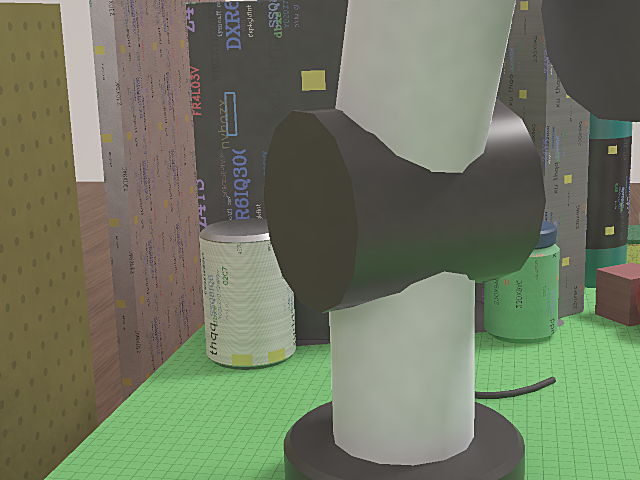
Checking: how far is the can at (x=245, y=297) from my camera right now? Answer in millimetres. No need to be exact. 748 mm.
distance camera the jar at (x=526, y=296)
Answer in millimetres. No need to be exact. It's 790 mm away.
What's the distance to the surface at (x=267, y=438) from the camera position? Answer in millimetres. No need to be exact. Somewhere near 640 mm.
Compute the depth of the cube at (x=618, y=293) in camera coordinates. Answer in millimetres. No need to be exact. The depth is 847 mm.
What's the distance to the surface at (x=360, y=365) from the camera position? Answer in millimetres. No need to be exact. The camera is 516 mm from the surface at (x=360, y=365).
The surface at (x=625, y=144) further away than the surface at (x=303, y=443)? yes
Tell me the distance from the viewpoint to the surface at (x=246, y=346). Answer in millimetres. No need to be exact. Around 757 mm.
